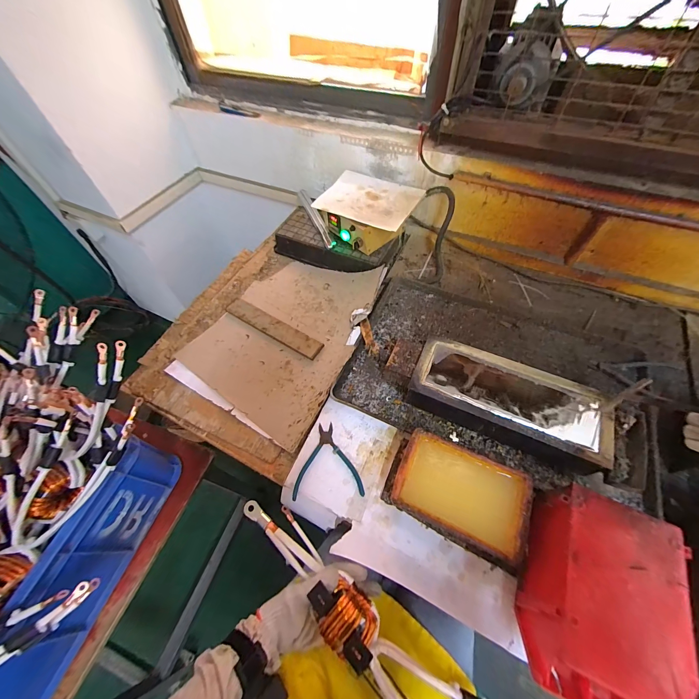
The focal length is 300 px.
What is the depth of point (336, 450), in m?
0.560
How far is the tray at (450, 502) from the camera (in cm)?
49.6
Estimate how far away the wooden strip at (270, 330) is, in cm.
76.6
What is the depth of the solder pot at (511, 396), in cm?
56.7
